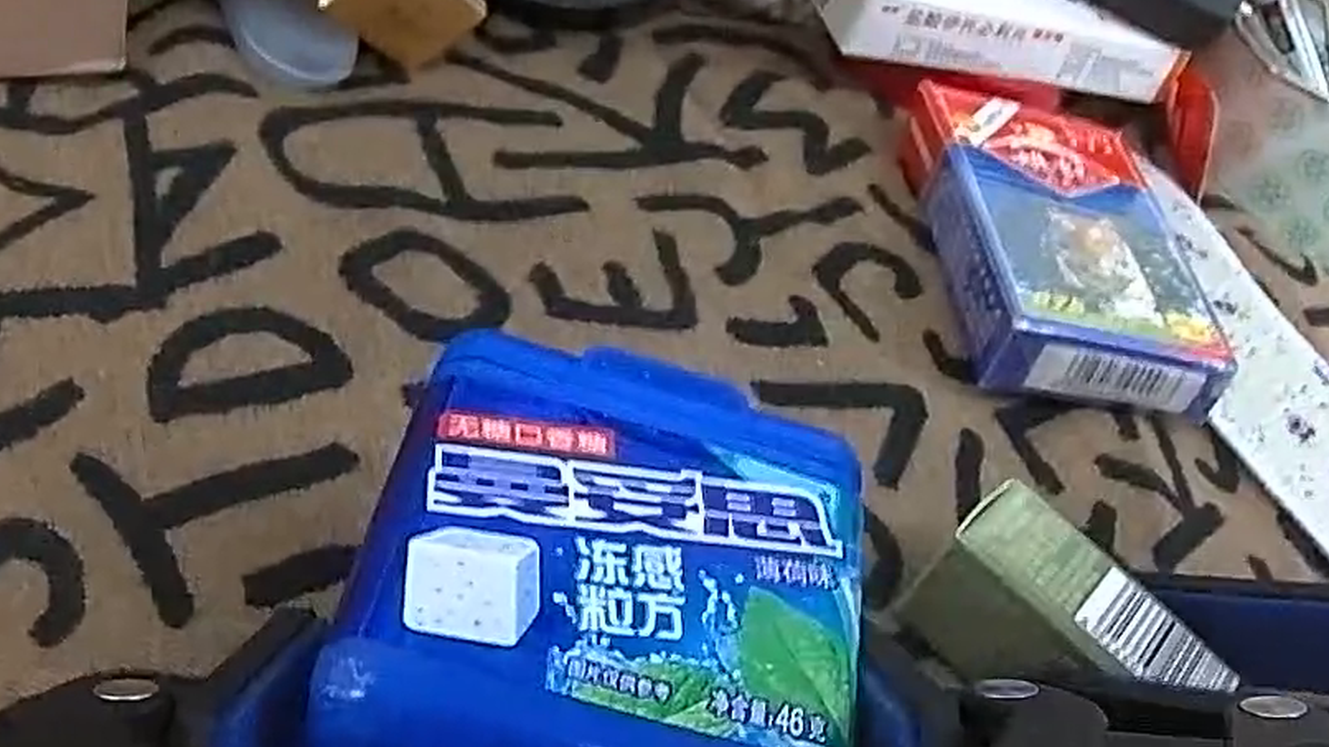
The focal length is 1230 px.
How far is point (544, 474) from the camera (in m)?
0.13
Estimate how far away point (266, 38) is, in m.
0.25
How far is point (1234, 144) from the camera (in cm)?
34.3
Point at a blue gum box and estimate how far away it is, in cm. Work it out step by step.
Pixel: (599, 637)
Opposite edges: (342, 590), (856, 737)
Apparent size = √((856 − 342)² + (737 − 590)²) = 535 px
Actual size ≈ 5.1 cm
Depth = focal length × actual size ÷ apparent size = 1230 × 5.1 ÷ 535 = 11.7 cm
